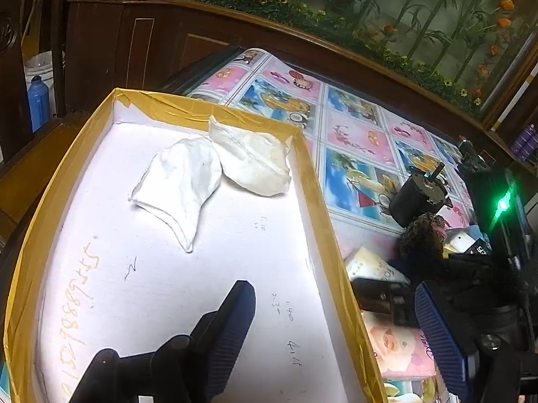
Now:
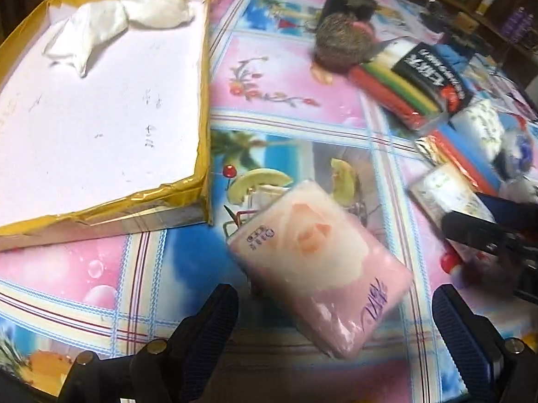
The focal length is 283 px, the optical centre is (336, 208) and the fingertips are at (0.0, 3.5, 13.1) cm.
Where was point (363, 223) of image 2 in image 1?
out of view
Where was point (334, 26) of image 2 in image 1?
[421, 234]
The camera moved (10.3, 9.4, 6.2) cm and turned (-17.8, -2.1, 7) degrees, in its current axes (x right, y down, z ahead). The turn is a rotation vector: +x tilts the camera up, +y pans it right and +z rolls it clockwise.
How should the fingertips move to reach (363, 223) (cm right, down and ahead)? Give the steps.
Same point in image 1: out of view, so can't triangulate
Depth by eye ≈ 17.2 cm
Right of the camera = (x - centre x) * depth / focal length = (363 - 336) * 17.2 / 283 = 1.6 cm
Down from the camera = (y - centre y) * depth / focal length = (223 - 208) * 17.2 / 283 = 0.9 cm
From the fingertips = (right, down, depth) - fingertips = (1.6, 0.9, 17.2) - (0.0, 3.5, 13.1) = (1.6, -2.6, 4.1) cm
Between the fingers? no
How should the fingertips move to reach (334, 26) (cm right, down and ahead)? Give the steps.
Same point in image 1: (421, 234)
Lens distortion: too large to triangulate
Depth by eye ≈ 21.7 cm
Right of the camera ≈ -0.2 cm
Down from the camera ≈ -16.4 cm
From the fingertips = (right, down, depth) - fingertips = (-0.2, -16.4, 21.7) - (0.0, 3.5, 13.1) = (-0.2, -19.9, 8.6) cm
Between the fingers? no
